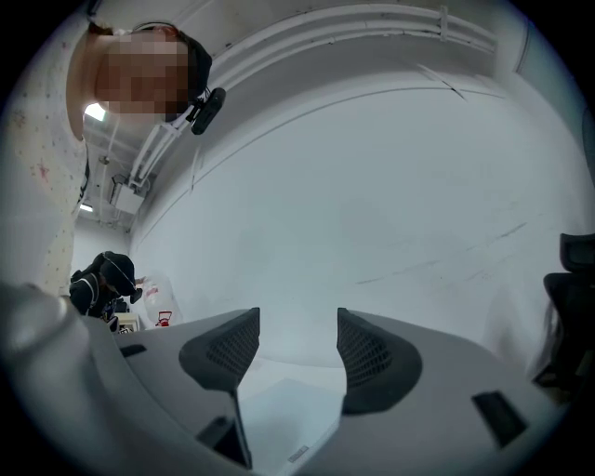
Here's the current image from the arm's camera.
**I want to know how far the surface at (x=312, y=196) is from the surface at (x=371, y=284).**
451 millimeters

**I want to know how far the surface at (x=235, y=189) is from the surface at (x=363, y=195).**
776 millimeters

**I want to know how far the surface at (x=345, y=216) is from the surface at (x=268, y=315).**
568 millimeters

